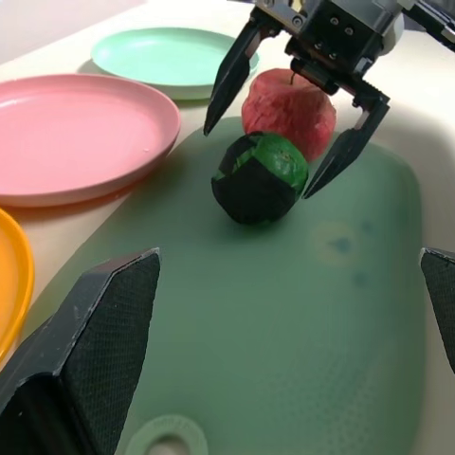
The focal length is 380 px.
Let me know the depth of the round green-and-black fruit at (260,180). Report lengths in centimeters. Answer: approx. 22.3 centimeters
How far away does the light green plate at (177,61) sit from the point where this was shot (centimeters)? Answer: approx. 47.0 centimeters
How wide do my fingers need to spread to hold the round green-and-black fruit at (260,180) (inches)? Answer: approx. 2.3 inches
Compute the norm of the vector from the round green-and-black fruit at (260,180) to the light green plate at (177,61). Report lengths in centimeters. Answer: approx. 32.5 centimeters
